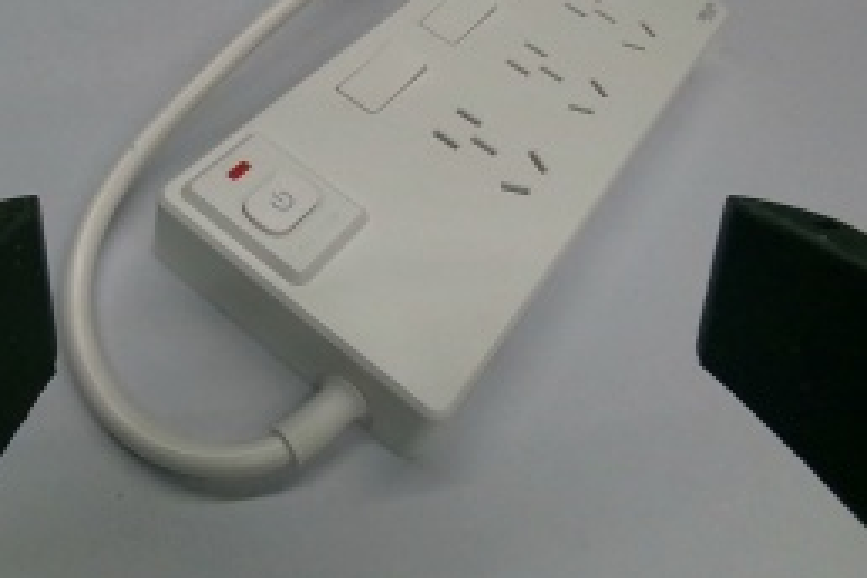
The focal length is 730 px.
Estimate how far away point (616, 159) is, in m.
0.214
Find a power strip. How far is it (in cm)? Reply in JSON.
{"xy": [371, 226], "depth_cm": 18.3}
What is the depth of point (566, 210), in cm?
19.8
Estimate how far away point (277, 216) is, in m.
0.176
